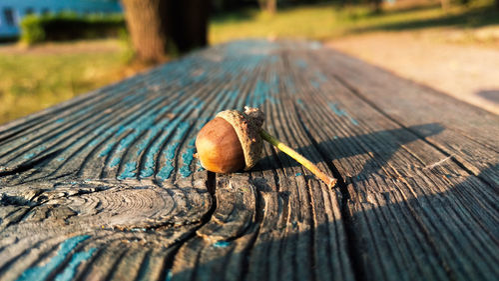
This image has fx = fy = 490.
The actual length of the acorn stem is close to 0.027 metres.
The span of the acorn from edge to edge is 0.020 metres.
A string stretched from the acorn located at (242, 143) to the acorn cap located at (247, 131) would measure 0.004 metres.
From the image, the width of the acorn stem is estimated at 0.002 metres.
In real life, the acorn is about 0.043 metres long.
